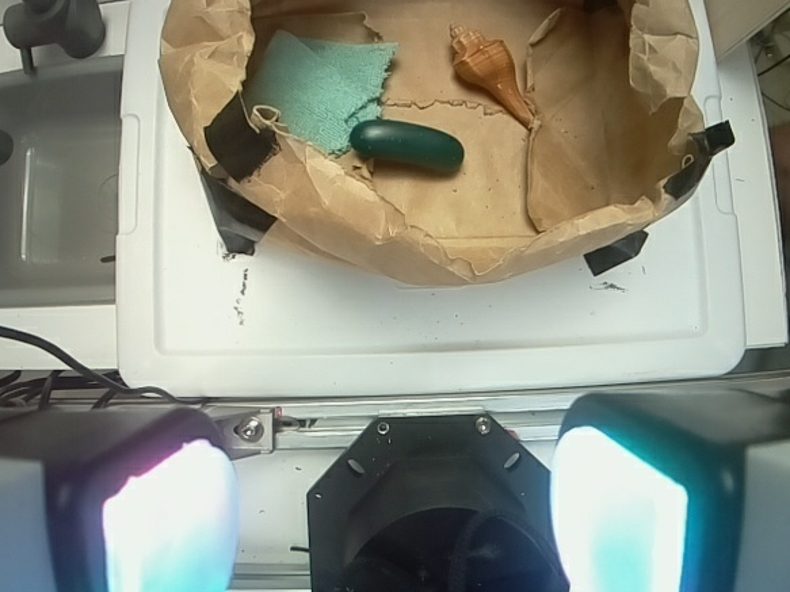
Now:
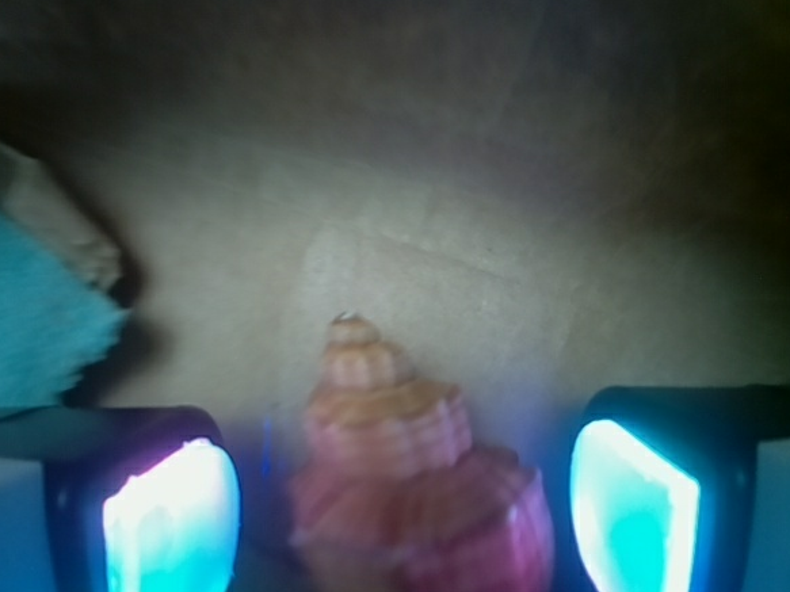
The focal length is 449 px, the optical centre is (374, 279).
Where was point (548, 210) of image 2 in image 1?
out of view
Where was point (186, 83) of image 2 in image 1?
out of view
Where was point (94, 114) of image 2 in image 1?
[349, 7]
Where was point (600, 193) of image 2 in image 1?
out of view
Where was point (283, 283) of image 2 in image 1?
[424, 36]
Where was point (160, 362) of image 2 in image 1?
[399, 65]
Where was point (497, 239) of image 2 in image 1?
[473, 8]
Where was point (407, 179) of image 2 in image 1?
[446, 0]
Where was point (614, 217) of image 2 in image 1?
out of view
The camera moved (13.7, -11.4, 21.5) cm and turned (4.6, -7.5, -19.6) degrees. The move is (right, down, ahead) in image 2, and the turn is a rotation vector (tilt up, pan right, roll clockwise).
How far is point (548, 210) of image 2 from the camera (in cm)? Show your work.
Same point in image 1: out of view, so can't triangulate
Estimated depth: about 7.4 cm
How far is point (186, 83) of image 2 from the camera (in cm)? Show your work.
Same point in image 1: out of view, so can't triangulate
Estimated depth: about 8.3 cm
